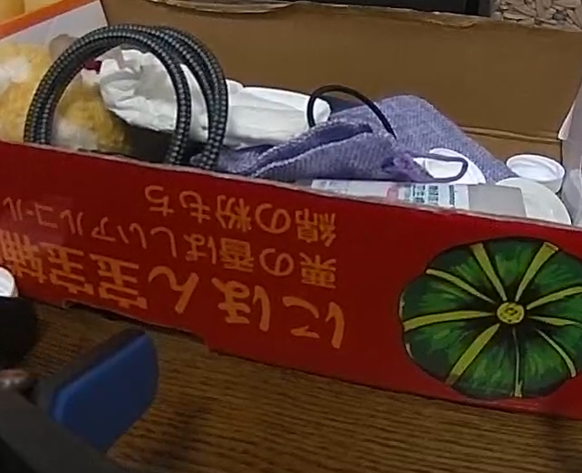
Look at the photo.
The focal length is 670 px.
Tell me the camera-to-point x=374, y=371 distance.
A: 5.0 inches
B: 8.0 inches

B

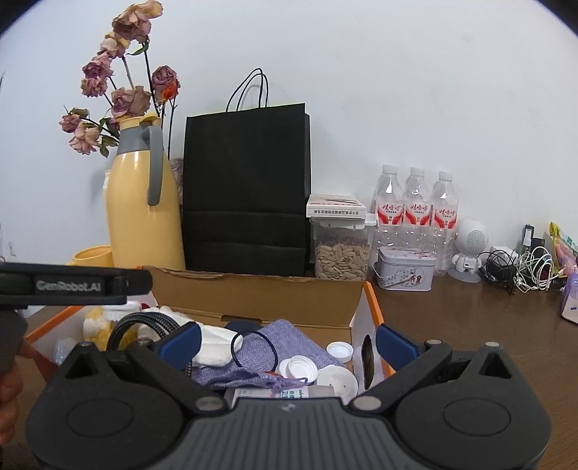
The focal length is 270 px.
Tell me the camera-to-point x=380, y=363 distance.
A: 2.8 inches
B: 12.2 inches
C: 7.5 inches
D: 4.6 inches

C

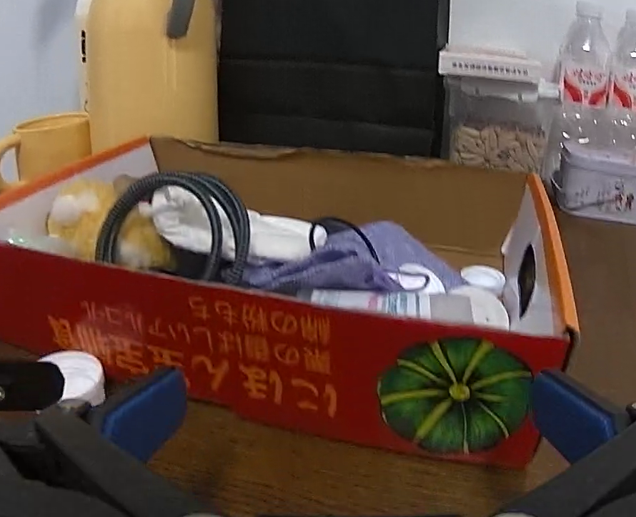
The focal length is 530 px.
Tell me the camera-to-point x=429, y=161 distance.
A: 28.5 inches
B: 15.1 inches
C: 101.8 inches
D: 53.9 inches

B

